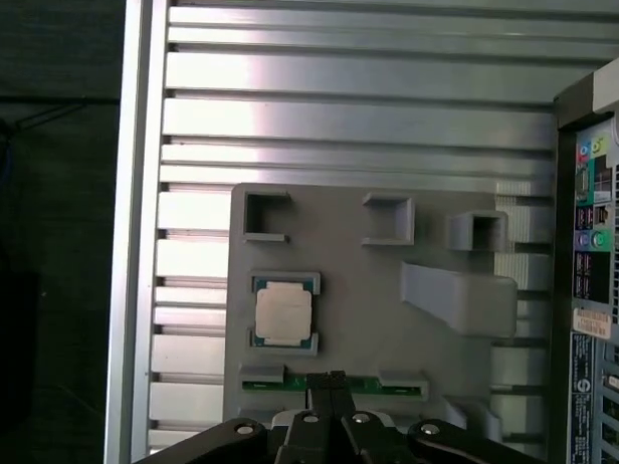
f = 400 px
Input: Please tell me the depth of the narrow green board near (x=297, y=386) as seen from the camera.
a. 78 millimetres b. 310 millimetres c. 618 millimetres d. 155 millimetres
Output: b
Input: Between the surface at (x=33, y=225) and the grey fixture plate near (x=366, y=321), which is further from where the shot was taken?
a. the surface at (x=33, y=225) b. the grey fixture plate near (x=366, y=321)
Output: a
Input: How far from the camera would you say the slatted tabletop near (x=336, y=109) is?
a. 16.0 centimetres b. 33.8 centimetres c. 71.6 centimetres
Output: b
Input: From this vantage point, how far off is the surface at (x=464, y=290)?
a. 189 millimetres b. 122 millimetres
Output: a
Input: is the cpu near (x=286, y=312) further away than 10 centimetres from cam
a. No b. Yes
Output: b
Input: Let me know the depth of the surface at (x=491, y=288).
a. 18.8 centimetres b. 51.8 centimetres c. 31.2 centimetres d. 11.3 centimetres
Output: a
